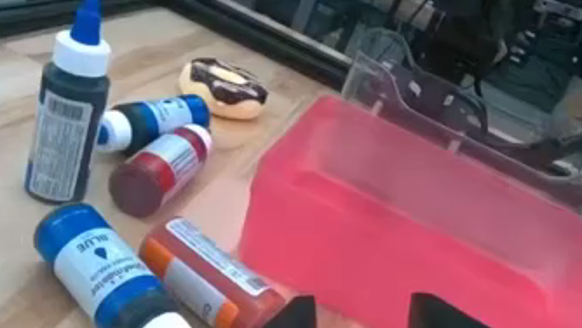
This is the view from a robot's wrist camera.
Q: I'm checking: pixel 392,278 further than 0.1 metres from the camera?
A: Yes
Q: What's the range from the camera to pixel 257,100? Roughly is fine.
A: Approximately 0.54 metres
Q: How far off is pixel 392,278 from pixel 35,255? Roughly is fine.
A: Approximately 0.19 metres
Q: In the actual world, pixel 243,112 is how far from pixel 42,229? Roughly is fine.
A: Approximately 0.27 metres
